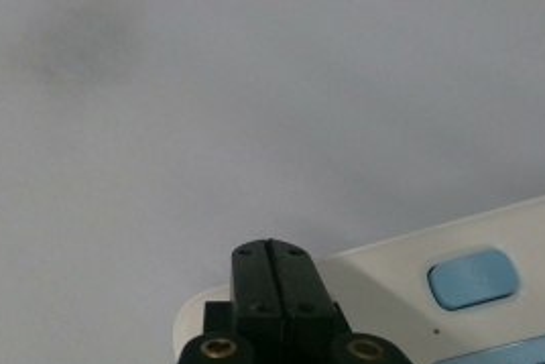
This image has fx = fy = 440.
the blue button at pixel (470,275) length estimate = 2 centimetres
